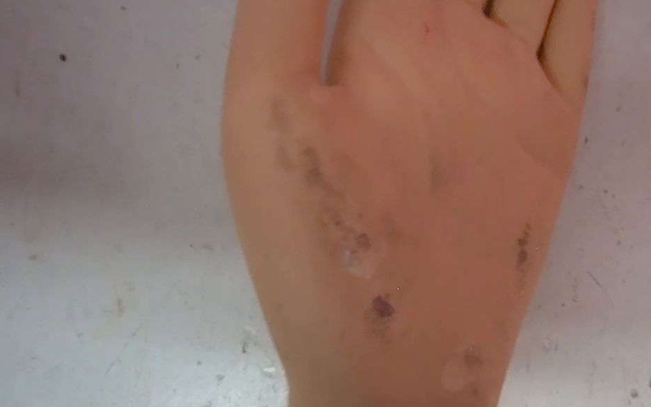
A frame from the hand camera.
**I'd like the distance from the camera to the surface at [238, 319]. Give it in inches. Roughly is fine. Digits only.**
6

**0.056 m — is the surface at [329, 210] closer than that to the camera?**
No.

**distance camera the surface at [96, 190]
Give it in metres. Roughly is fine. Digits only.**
0.15

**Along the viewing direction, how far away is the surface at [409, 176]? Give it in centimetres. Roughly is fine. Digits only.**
10

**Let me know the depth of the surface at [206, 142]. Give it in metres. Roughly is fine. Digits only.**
0.15

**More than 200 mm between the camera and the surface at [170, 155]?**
No.

